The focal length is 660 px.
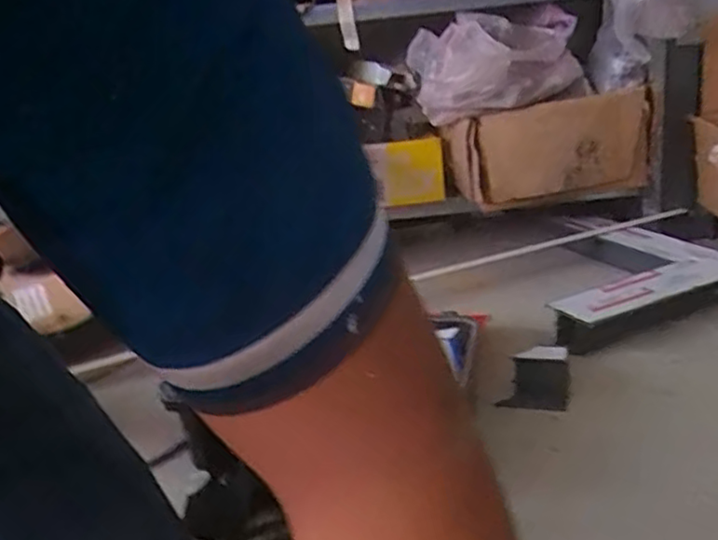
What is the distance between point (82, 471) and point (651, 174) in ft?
3.420

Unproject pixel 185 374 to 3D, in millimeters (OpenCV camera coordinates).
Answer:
(-52, 31, 203)

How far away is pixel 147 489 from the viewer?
415mm

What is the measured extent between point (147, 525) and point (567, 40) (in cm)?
106.8

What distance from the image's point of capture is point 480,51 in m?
1.012

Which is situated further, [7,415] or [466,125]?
[466,125]

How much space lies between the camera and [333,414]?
0.235 m

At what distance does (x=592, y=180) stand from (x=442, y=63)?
34.2cm

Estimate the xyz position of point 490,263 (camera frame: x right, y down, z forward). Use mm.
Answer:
(246, -12, 1236)

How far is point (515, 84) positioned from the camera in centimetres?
105.6

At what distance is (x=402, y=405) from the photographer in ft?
0.766

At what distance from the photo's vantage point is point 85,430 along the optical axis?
409 mm

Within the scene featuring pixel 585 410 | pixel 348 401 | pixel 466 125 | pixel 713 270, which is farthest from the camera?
pixel 466 125

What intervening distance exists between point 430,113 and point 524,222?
0.372 m

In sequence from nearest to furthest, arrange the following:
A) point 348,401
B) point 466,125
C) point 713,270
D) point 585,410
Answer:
point 348,401 < point 585,410 < point 713,270 < point 466,125

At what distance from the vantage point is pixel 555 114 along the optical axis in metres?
1.085

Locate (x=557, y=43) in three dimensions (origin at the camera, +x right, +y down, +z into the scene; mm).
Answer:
(343, -392, 1134)

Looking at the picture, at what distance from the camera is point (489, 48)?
1015mm

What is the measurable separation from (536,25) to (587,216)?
37.3 cm

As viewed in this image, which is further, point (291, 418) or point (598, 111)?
point (598, 111)

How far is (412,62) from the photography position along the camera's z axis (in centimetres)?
110.0

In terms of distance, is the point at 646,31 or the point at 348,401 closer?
the point at 348,401

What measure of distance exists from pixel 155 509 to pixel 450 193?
89.6 cm
